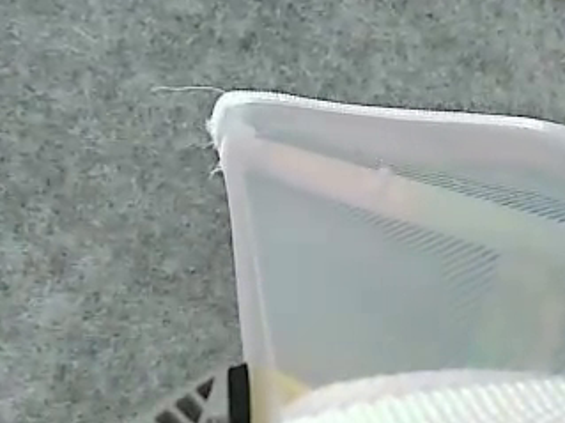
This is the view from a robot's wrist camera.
**Where along the depth axis is the pen-like stick seen at (x=468, y=213), counting from the camera? Tell me briefly.**
Close to 275 mm.

**Work out how far point (x=87, y=292) is from the pen-like stick seen at (x=468, y=213). Tell me briefly.**
About 132 mm.

**how far point (x=376, y=11) from point (x=165, y=386)
Answer in a sentence.**
It comes to 153 mm.

